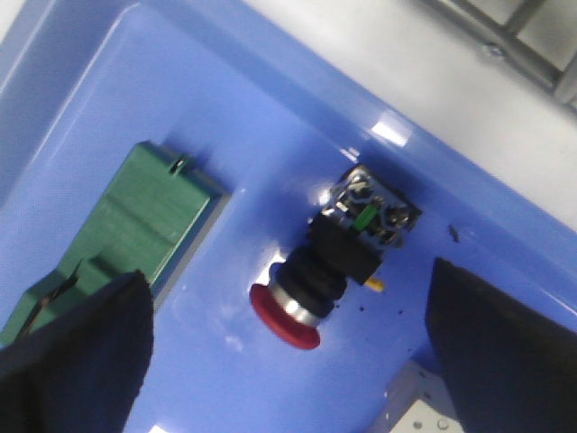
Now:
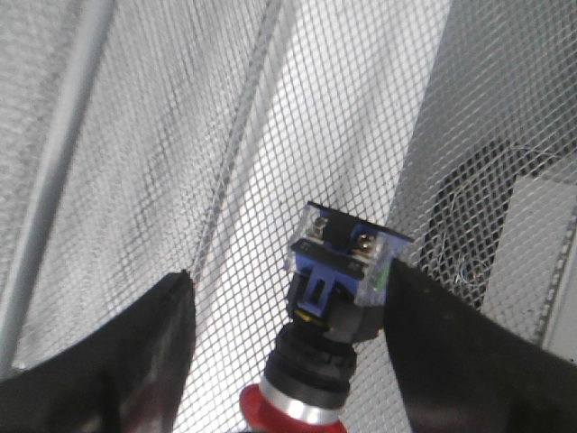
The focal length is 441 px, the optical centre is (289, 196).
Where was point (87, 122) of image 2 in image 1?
out of view
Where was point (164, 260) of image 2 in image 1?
out of view
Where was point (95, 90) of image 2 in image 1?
out of view
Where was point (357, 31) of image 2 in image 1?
out of view
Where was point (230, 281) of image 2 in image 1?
out of view
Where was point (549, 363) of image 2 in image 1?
on the gripper
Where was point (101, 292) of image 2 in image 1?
out of view
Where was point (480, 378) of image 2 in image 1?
on the gripper
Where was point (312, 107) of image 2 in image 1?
out of view
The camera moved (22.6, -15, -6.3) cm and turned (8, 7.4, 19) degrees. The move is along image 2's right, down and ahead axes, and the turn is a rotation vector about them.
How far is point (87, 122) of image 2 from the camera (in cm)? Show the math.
In image 1: out of view, so can't triangulate
Estimated depth ≈ 26.5 cm
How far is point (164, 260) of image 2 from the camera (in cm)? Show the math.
In image 1: out of view, so can't triangulate
Estimated depth ≈ 26.6 cm
